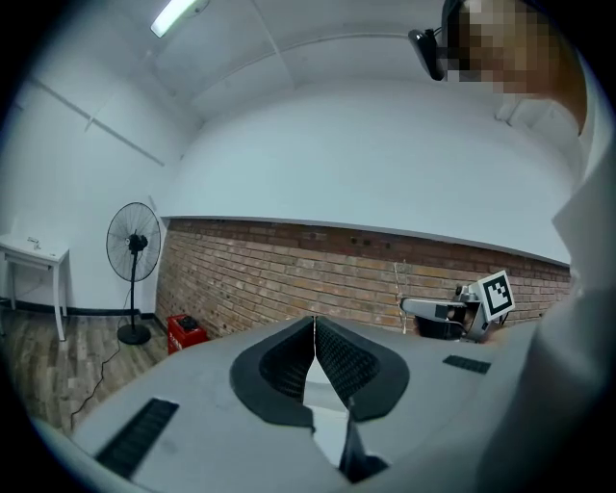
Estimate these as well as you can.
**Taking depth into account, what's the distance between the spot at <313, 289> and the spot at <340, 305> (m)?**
Roughly 0.175 metres.

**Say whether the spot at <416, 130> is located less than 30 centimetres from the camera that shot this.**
No

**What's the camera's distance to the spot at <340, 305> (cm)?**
I'd say 74.8 centimetres.

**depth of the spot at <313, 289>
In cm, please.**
The spot at <313, 289> sits about 80.8 centimetres away.

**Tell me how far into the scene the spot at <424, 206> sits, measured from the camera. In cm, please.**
I'd estimate 59.3 centimetres.

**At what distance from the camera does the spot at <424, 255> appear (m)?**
0.670 metres, roughly.

